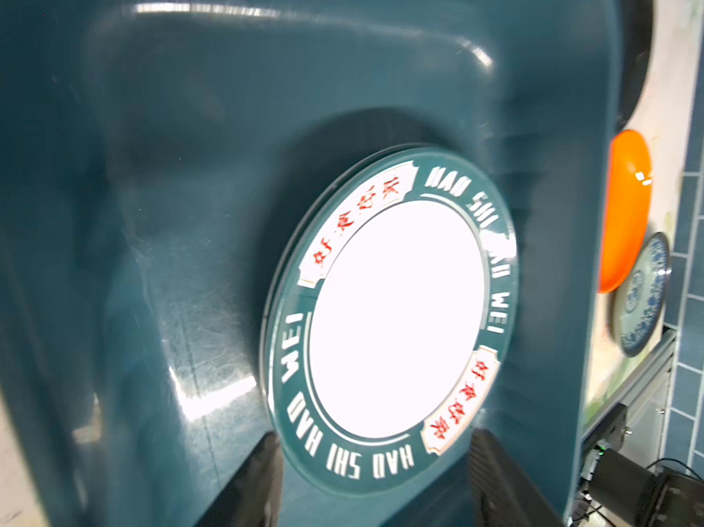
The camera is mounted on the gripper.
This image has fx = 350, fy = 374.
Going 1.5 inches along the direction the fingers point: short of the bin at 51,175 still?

Yes.

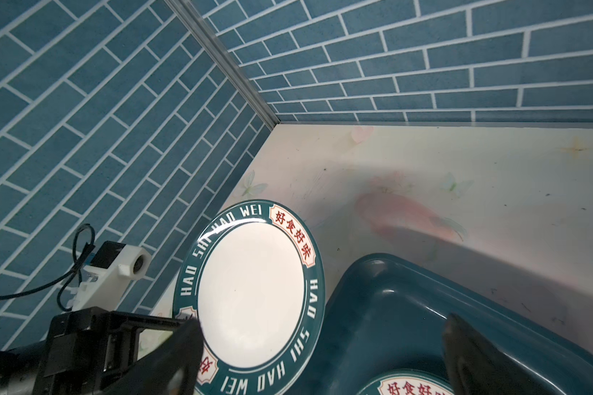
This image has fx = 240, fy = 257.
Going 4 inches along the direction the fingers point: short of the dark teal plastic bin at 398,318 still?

Yes.

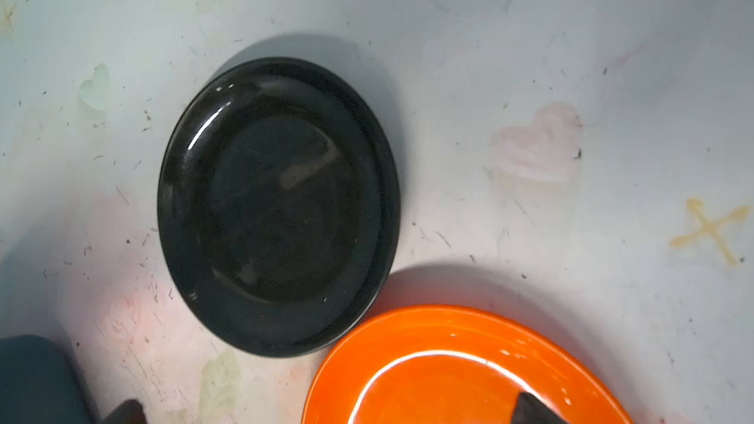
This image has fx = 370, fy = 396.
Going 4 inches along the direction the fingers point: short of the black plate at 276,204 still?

Yes.

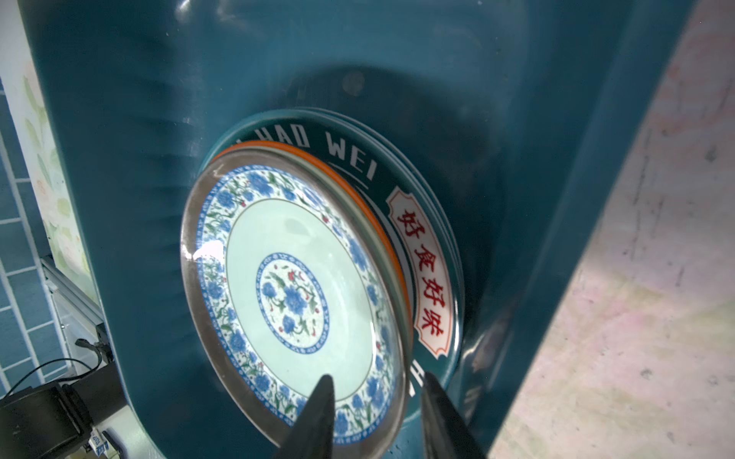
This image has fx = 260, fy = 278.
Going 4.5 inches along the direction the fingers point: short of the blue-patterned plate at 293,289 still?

No.

